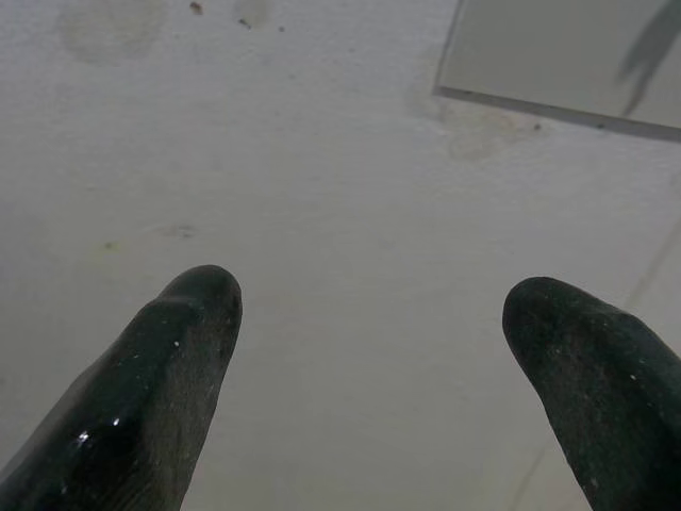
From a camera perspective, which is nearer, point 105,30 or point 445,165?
point 105,30

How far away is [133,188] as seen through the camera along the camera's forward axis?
1.185 ft

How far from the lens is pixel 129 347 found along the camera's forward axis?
6.7cm

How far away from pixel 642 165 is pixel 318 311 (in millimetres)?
317

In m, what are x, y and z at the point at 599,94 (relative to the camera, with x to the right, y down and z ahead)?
(0.196, -0.124, 0.332)

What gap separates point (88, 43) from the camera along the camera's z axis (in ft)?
0.992

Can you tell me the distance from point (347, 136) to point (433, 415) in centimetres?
35.7

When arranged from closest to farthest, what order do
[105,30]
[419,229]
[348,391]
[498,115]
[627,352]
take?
[627,352] → [105,30] → [498,115] → [419,229] → [348,391]

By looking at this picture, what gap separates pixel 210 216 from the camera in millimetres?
377

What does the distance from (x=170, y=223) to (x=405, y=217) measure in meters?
0.207

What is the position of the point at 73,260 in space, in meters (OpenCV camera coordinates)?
(-0.248, 0.005, 0.395)

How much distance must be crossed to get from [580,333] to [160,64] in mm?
330

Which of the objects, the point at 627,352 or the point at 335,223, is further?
the point at 335,223

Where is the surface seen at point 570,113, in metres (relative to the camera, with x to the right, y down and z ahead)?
(0.179, -0.111, 0.341)

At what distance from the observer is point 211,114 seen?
33.2cm

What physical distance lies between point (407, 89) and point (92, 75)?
0.231 meters

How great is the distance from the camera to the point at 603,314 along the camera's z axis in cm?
7.7

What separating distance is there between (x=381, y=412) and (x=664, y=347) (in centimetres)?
48.2

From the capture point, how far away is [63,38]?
0.300 meters

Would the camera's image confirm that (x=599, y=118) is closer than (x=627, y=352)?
No

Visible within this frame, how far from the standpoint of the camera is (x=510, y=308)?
0.100 meters

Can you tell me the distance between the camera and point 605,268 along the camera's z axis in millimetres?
423

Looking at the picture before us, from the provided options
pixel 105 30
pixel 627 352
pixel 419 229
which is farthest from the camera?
pixel 419 229
